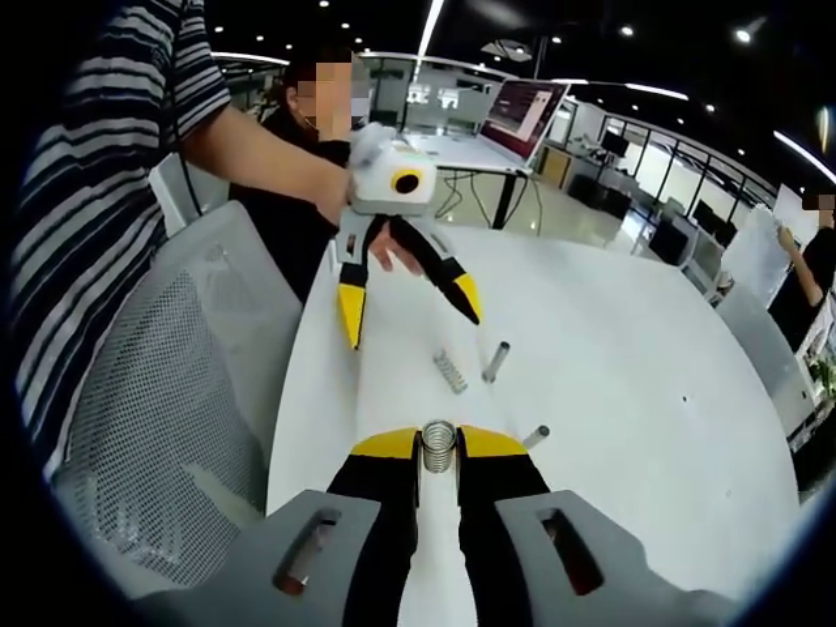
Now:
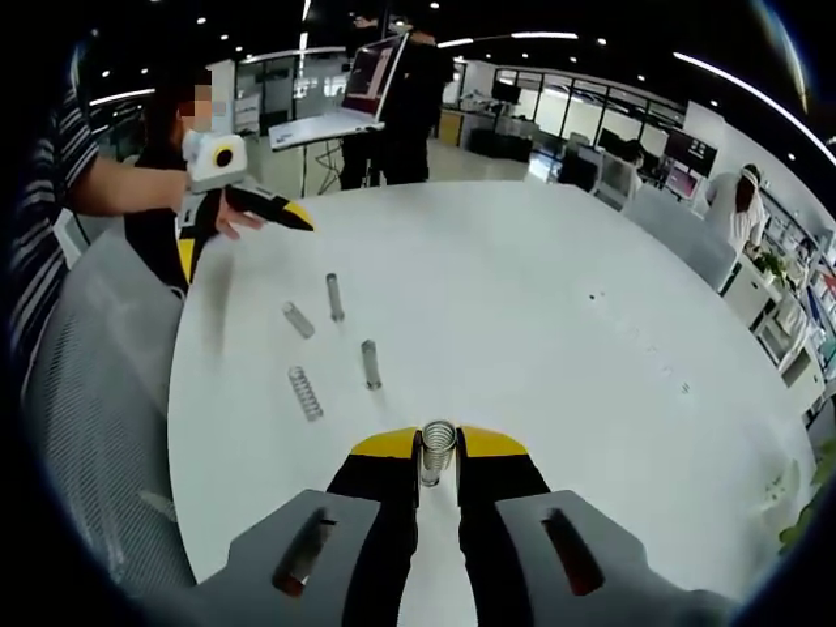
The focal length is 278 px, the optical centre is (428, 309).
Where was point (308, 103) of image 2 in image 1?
[420, 110]
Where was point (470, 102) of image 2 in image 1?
[578, 146]
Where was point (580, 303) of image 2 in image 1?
[674, 403]
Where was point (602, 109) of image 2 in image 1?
[701, 177]
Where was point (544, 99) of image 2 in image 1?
[647, 157]
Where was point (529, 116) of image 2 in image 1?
[631, 172]
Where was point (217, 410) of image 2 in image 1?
[347, 448]
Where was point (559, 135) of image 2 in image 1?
[657, 197]
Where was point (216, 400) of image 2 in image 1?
[346, 436]
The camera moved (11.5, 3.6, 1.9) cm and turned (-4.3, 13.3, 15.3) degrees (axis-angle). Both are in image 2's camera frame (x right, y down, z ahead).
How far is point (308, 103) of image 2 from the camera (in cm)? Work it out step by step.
Match in image 1: (420, 110)
Lens distortion: too large to triangulate
Depth ≈ 354.3 cm
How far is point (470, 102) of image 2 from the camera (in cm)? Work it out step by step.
Match in image 1: (578, 146)
Lens distortion: too large to triangulate
Depth ≈ 416.5 cm
